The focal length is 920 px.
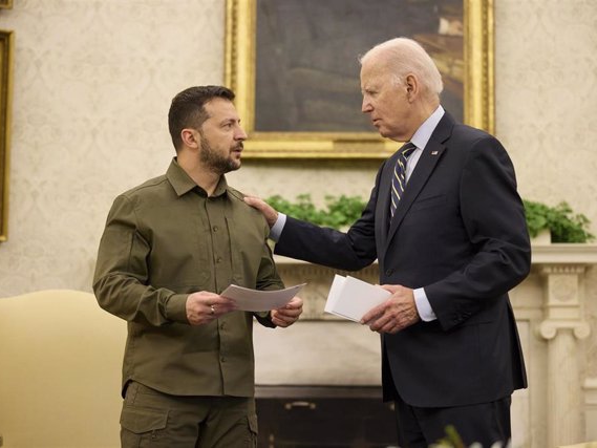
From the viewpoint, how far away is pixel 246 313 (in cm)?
288

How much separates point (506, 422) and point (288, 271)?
2.65m

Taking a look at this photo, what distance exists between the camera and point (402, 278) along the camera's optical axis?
2.85 m

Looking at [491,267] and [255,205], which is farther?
[255,205]

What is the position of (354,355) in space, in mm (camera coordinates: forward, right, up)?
(5320, 323, -762)

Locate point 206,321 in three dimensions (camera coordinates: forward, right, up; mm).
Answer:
(2566, -258, -273)

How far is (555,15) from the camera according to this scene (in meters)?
5.47

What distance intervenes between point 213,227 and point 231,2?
297 centimetres

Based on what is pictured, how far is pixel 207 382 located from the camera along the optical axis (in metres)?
2.65

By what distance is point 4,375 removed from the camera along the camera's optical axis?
3.42 meters

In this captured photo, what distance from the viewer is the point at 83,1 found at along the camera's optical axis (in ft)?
18.4

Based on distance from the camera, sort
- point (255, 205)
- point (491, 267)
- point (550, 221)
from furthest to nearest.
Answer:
point (550, 221) → point (255, 205) → point (491, 267)

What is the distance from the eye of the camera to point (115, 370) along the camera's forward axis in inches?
139

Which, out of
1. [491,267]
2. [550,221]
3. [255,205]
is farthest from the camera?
[550,221]

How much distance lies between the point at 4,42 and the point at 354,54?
2.06 m

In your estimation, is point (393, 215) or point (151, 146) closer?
point (393, 215)

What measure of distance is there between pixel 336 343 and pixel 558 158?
1.71 metres

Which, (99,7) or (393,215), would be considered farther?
(99,7)

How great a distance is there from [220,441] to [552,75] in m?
3.60

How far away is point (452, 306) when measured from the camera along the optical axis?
2.68m

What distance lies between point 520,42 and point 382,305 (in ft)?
10.7

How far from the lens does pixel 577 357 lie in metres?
5.21

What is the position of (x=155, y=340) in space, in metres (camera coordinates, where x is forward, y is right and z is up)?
(2.72, -0.42, -0.34)
